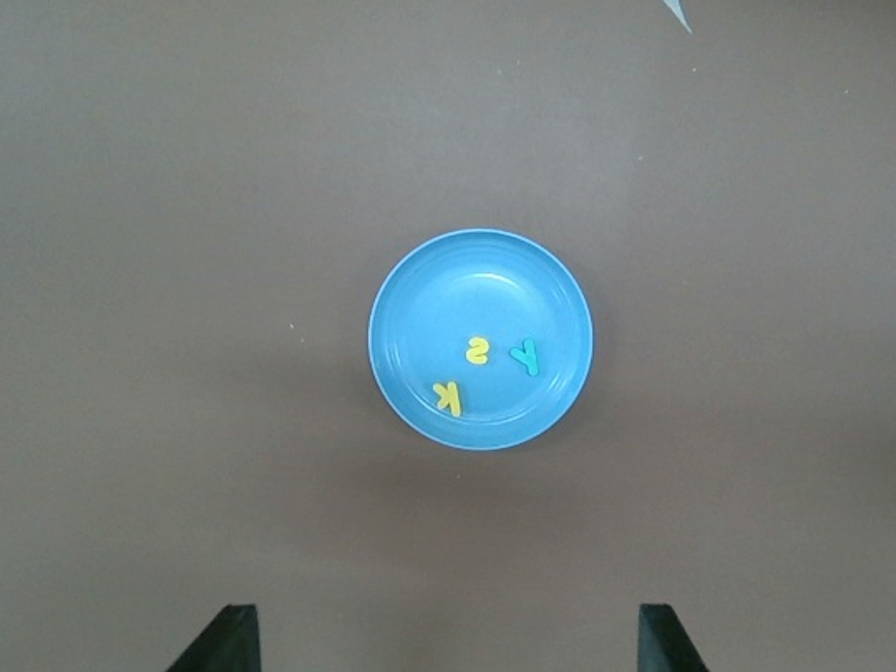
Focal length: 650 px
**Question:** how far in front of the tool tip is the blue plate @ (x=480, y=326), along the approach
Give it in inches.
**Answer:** 16.8 in forward.

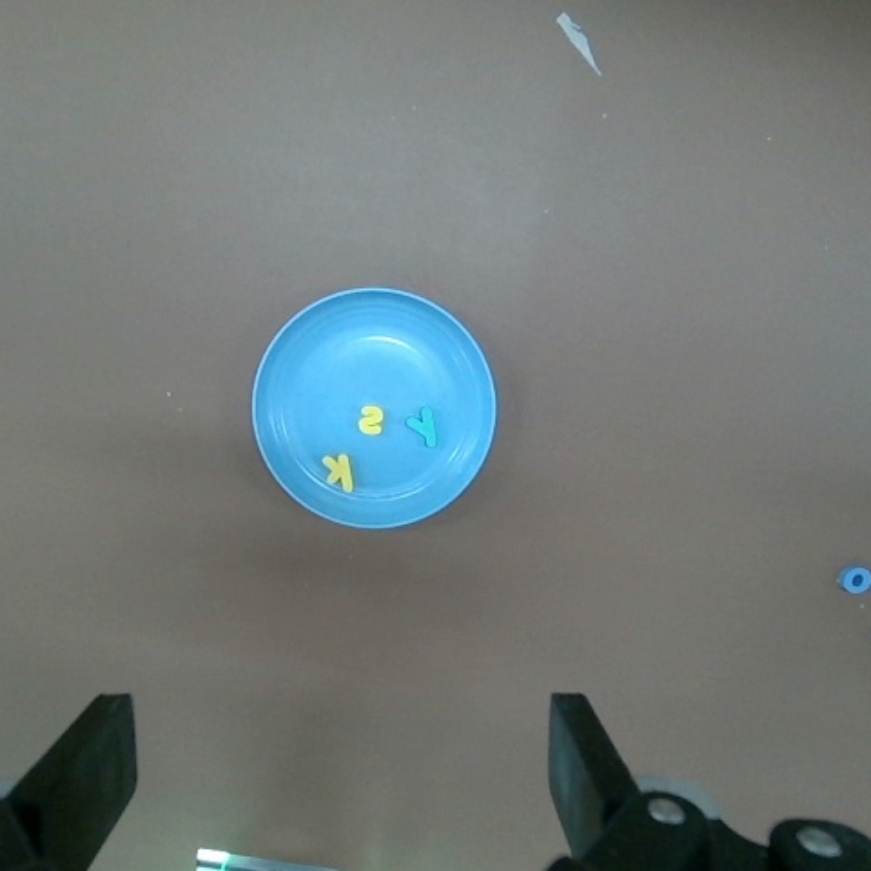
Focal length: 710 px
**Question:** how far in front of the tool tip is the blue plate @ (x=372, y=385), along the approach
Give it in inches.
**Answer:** 17.0 in forward.

